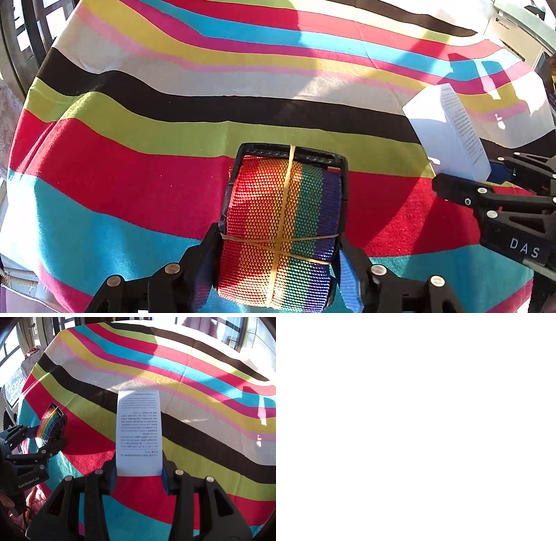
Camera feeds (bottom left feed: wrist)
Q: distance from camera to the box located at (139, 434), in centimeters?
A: 9.6 centimeters.
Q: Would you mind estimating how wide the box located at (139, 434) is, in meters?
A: 0.042 meters.
